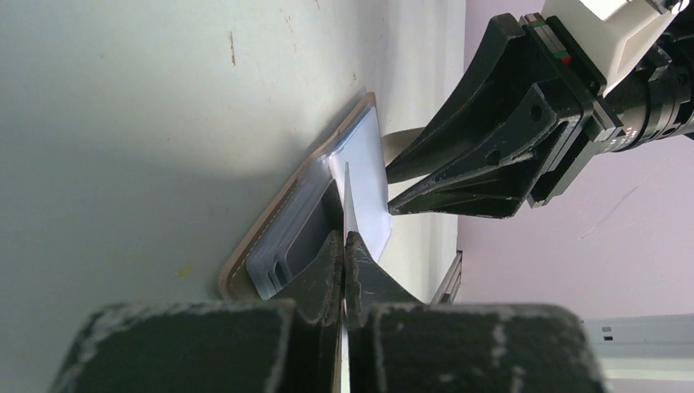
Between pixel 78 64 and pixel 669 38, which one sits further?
pixel 669 38

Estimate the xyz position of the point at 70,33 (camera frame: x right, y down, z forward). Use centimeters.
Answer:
(-6.0, -3.5, 7.5)

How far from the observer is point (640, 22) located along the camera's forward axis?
0.133m

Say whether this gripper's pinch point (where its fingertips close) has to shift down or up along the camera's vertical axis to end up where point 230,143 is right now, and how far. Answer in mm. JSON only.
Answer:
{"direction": "up", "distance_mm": 36}

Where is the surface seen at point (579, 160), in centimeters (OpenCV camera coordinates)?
(11.8, -1.9, 17.8)

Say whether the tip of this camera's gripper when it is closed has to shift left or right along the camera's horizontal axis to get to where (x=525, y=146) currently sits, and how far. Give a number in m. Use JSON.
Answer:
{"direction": "right", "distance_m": 0.086}

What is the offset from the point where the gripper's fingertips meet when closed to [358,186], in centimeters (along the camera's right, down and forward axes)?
(0.7, -2.4, 4.9)

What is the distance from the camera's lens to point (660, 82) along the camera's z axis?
0.175 meters

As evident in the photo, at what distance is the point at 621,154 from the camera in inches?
24.81

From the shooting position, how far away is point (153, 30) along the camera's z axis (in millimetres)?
92

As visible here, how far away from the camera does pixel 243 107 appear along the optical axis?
12.5 centimetres

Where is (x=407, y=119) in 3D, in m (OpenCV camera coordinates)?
(0.054, -0.072, 0.323)

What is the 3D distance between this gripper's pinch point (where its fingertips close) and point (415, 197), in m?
0.088

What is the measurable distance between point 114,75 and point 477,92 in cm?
17.2

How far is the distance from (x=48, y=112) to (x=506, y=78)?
7.67 inches

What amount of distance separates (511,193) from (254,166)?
15.7cm

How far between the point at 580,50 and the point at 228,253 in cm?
17.5

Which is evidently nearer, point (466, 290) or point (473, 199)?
point (473, 199)

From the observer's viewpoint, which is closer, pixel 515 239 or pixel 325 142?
pixel 325 142

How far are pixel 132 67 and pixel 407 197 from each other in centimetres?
16.9

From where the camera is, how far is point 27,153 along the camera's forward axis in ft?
0.228

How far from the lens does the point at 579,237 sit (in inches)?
26.63

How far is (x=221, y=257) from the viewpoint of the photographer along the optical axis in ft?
0.391

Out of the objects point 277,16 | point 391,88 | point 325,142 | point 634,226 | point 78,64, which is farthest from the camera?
point 634,226

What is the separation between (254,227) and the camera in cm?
13.1

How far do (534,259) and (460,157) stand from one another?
624mm

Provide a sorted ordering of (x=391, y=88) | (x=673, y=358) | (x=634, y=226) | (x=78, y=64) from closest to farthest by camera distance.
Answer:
(x=78, y=64), (x=391, y=88), (x=673, y=358), (x=634, y=226)
